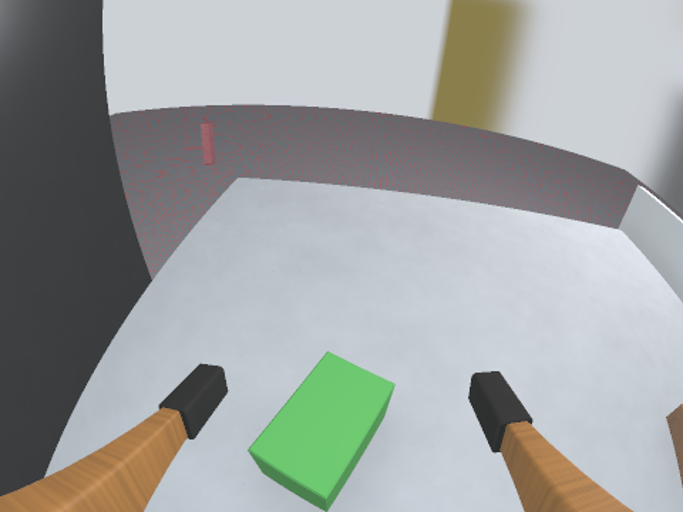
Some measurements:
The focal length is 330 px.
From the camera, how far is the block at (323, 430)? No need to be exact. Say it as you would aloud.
Sixteen centimetres.
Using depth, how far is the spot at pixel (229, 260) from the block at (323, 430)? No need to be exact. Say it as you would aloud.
Twenty-five centimetres.
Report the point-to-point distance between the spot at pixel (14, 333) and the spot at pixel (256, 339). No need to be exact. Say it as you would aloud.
Forty-five centimetres.
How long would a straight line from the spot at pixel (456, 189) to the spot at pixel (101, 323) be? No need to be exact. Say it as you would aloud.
Two hundred twenty-one centimetres.
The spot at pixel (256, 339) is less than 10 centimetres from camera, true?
No.
